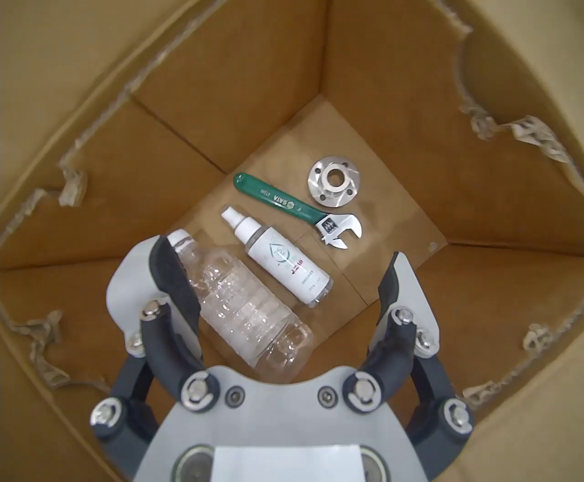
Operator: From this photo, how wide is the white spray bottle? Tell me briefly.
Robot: For the white spray bottle, the width is 3.9 cm.
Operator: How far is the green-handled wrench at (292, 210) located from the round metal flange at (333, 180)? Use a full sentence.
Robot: A string stretched from the green-handled wrench to the round metal flange would measure 5.9 cm.
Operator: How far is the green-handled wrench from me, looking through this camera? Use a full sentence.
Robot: In this image, the depth of the green-handled wrench is roughly 24.4 cm.
